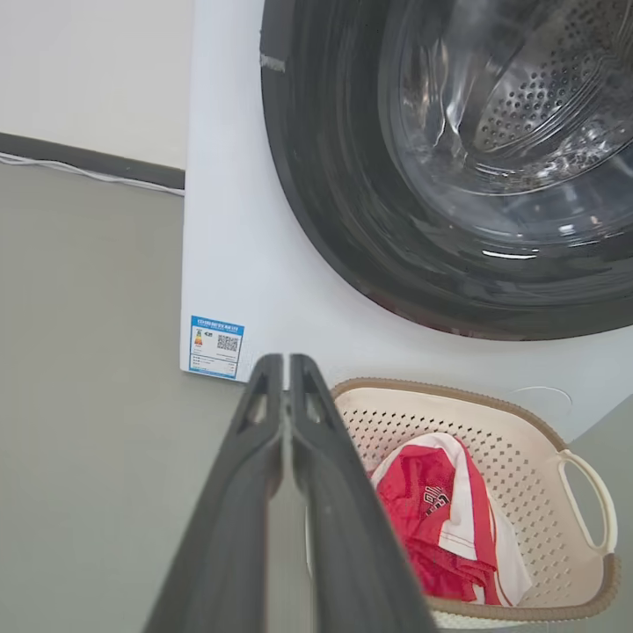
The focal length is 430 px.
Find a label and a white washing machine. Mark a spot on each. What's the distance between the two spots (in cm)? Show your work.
Label: pixel (216, 335), depth ≈ 59.5 cm
White washing machine: pixel (505, 178), depth ≈ 42.2 cm
Gap in the image plane ≈ 35.0 cm
Depth gap = 59.5 - 42.2 = 17.3 cm
Distance = √(gap in the image plane² + depth gap²) = √(35.0² + 17.3²) = 39.0 cm
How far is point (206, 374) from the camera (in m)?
0.654
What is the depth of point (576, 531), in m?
0.484
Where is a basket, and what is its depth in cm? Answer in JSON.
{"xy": [392, 410], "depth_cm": 53.1}
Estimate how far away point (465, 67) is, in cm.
34.7
